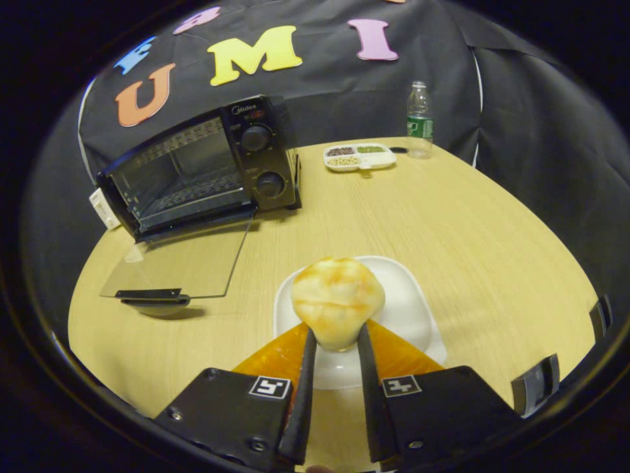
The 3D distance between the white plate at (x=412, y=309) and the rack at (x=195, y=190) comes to 39.3 cm.
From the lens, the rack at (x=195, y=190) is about 33.9 cm away.
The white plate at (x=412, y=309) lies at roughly 16.8 cm from the camera.
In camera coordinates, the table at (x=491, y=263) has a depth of 17.7 cm.
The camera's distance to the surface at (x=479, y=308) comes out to 14.6 cm.
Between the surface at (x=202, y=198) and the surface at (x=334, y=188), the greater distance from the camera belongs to the surface at (x=334, y=188).
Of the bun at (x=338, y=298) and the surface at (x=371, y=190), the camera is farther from the surface at (x=371, y=190).
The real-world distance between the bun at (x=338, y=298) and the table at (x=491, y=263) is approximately 19.2 cm.
